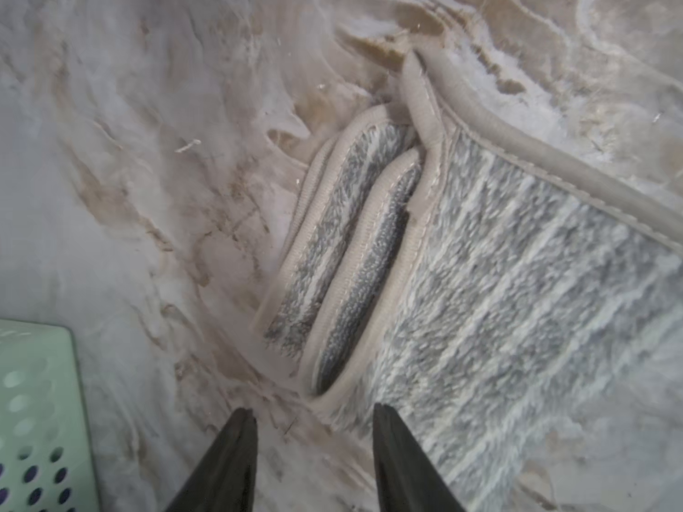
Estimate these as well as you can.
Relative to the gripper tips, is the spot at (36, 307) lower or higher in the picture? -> The spot at (36, 307) is higher in the picture.
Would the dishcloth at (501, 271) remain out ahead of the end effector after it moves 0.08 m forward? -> no
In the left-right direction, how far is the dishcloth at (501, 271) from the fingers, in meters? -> Maybe 0.069 m to the right.
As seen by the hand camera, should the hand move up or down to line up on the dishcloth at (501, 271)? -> Up, toward the dishcloth at (501, 271).
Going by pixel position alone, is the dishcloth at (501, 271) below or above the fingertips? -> In the image, the dishcloth at (501, 271) is above the fingertips.
